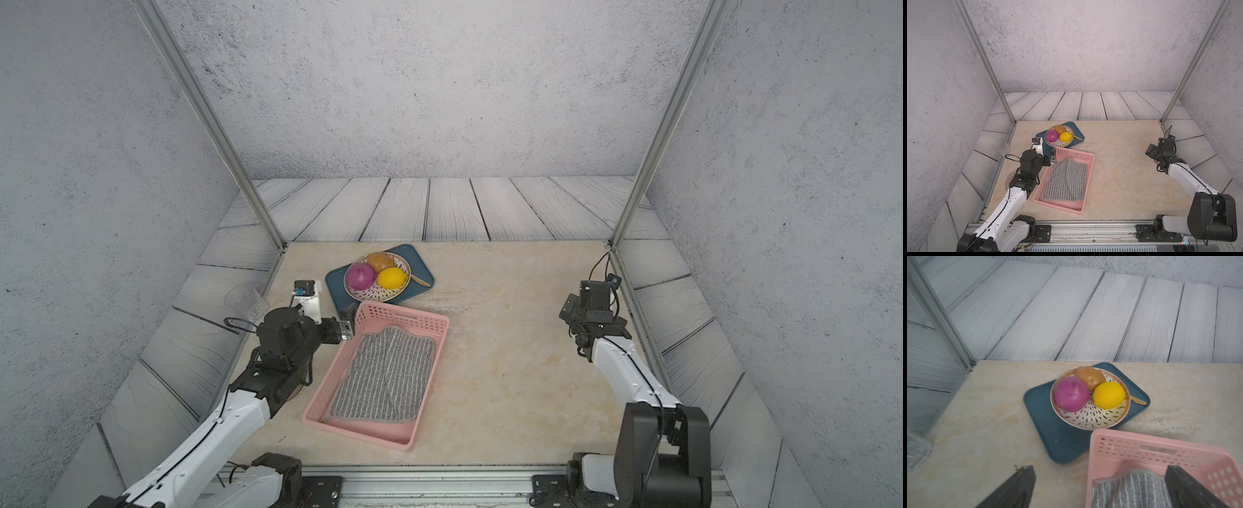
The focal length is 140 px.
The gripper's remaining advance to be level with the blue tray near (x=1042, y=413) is 8.6 inches.
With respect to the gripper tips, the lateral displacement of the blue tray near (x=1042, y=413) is 5.0 inches left.
